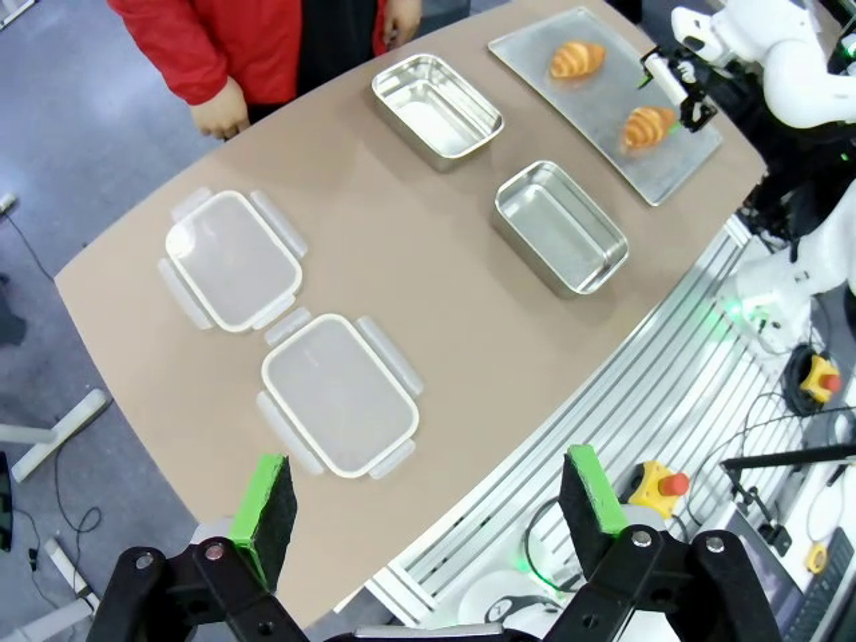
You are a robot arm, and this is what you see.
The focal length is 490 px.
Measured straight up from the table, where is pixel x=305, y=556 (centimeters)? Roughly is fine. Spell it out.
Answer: Zero centimetres
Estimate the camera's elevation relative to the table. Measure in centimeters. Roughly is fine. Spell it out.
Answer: Fifty-nine centimetres
